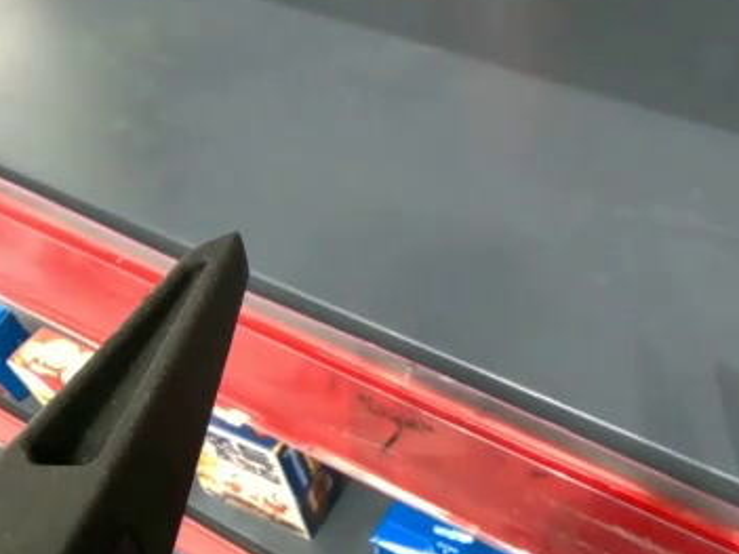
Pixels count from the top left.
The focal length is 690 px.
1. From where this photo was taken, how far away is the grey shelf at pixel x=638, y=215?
23.1 centimetres.
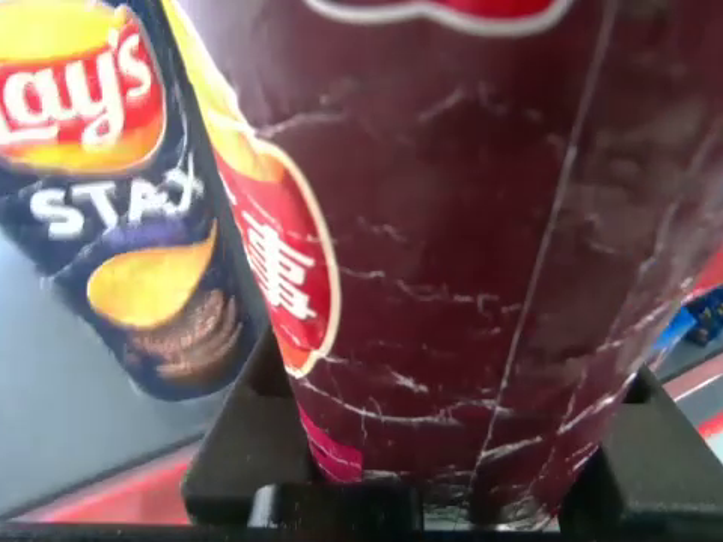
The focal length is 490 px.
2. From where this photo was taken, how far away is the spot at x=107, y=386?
24.2 centimetres.
